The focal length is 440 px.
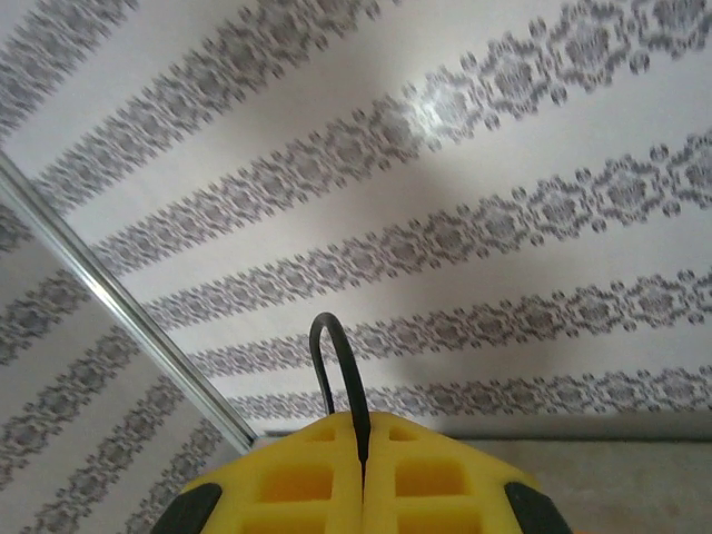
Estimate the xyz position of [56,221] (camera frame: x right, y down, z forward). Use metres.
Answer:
(-0.514, -0.085, 0.742)

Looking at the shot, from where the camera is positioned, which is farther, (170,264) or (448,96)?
(170,264)

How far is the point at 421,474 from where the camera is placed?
0.07 m

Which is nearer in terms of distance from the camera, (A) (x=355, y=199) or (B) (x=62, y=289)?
(A) (x=355, y=199)

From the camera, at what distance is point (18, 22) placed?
531mm

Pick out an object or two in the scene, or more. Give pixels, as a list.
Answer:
- dark cable (350, 371)

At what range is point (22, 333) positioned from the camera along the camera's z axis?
0.69 metres

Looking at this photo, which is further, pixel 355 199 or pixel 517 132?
pixel 355 199

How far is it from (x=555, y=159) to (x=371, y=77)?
0.626 ft

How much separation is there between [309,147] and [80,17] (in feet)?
1.00

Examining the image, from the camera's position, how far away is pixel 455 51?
1.249ft

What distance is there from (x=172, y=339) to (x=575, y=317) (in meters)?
0.72

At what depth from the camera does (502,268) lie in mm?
494

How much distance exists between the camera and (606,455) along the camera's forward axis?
21.68 inches

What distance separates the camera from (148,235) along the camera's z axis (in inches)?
27.21

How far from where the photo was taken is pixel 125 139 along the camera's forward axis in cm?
58.6

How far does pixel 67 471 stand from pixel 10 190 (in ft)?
1.52

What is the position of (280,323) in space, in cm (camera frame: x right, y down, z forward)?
(-12.1, 8.3, 70.4)
